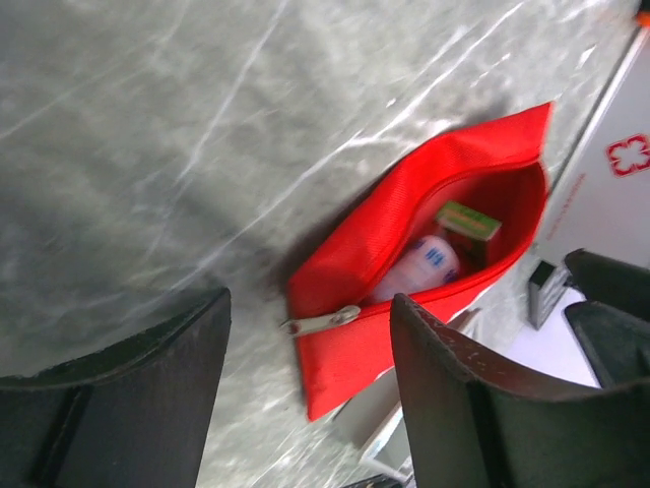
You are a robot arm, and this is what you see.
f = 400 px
Input: Does the end effector need a leftward or rightward shift to align with the green-topped box at column 467, row 223?
Output: Right.
Input: How far does the arm still need to advance before the fingertips are even with the green-topped box at column 467, row 223, in m?
Output: ~0.079 m.
Input: Please estimate the fingertips' distance from the small white bottle at column 421, row 266. (Unit: m)
Output: ~0.090 m.
